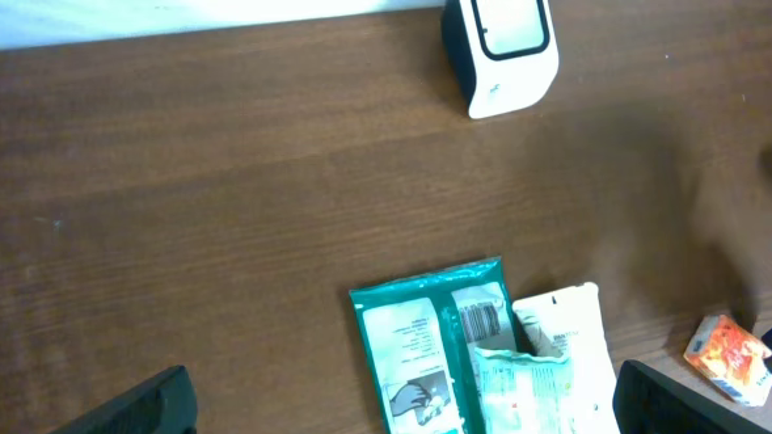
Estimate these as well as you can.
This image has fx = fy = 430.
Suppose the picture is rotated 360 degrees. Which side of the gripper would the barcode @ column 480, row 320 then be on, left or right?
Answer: right
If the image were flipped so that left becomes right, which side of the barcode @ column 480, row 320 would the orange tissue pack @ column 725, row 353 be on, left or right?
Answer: left
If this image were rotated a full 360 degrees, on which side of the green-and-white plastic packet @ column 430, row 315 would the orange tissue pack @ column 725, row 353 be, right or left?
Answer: right
